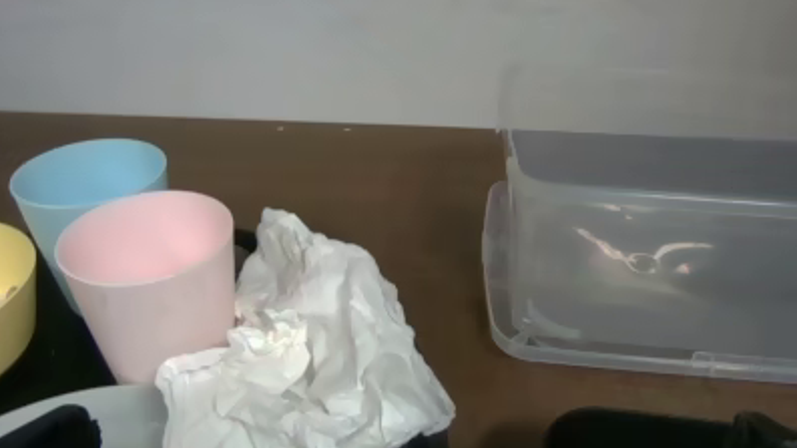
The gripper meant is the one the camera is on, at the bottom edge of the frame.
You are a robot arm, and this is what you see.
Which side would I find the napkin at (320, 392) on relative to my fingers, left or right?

Left.

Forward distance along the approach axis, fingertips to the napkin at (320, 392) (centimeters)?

13.6 centimetres.

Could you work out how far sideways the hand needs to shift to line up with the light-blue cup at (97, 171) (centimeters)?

18.0 centimetres to the left.

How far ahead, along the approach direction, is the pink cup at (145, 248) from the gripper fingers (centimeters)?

21.6 centimetres.

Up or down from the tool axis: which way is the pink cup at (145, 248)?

Down.

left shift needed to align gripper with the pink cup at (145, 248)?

Yep.

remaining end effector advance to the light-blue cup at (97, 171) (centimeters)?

27.5 centimetres.

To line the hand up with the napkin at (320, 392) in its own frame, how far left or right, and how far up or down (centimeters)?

3.6 centimetres to the left, 10.9 centimetres down.

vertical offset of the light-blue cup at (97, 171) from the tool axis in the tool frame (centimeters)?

6.8 centimetres down.

